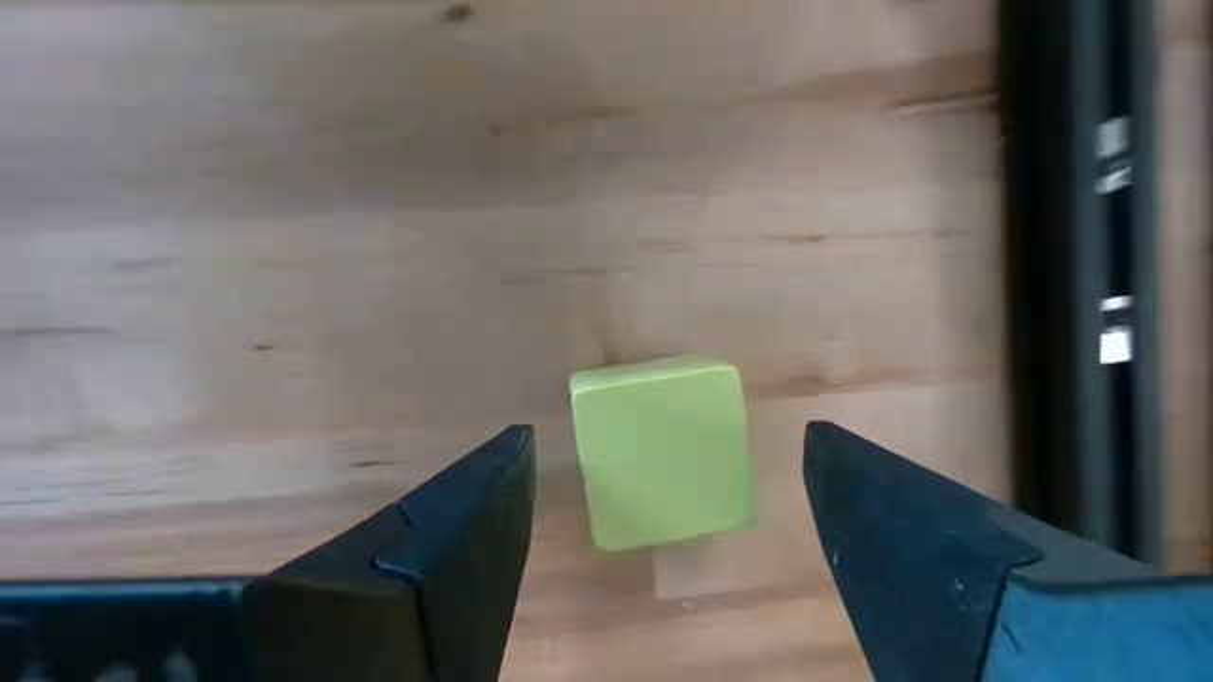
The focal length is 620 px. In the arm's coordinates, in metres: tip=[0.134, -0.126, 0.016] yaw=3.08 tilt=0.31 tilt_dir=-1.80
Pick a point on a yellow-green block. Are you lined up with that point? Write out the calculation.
Yellow-green block: at (658, 410)
Where the gripper would land: (675, 442)
Error right in the picture ≈ -0.003 m
Error up in the picture ≈ 0.006 m
Picture right, in the arm's axes = (cos(yaw), sin(yaw)) = (cos(3.08), sin(3.08)) = (-0.998, 0.062)
Picture up, in the arm's axes = (-sin(yaw), cos(yaw)) = (-0.062, -0.998)
Move = error right × picture right + error up × picture up = -0.003 × (-0.998, 0.062) + 0.006 × (-0.062, -0.998) = (0.003, -0.006) m
Target = tip + move = (0.134, -0.126) + (0.003, -0.006) = (0.137, -0.132) m
Length of the move = √(0.003² + (-0.006)²) = 0.007 m
Lined up (within 0.02 m)? 0.007 < 0.02, so yes
